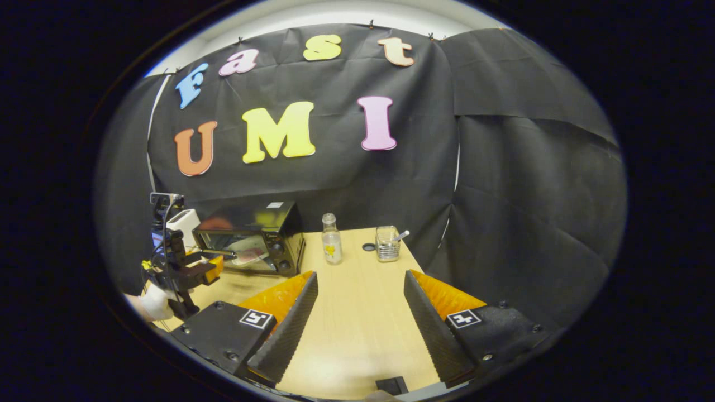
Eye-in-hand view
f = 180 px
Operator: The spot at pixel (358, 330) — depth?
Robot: Roughly 32.2cm from the viewpoint.
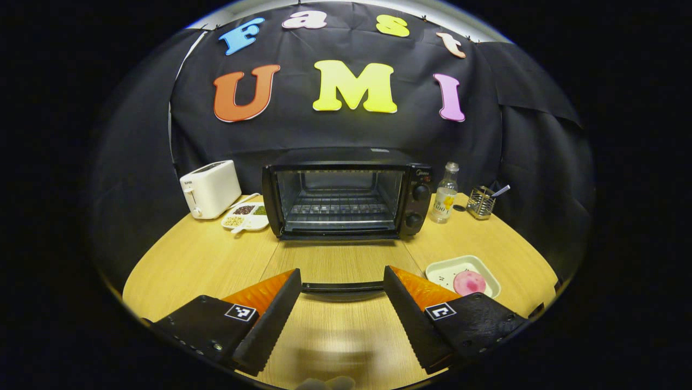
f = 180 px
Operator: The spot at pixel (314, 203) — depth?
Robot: Roughly 44.8cm from the viewpoint.
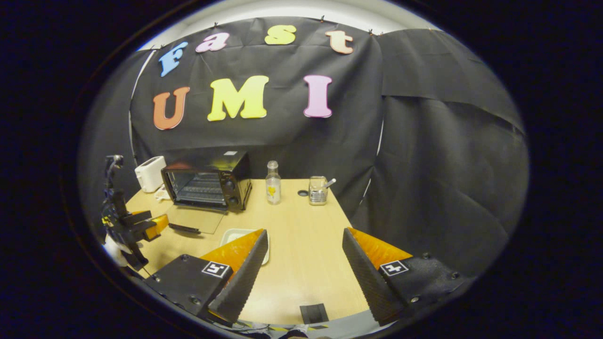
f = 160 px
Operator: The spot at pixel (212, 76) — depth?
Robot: Roughly 61.6cm from the viewpoint.
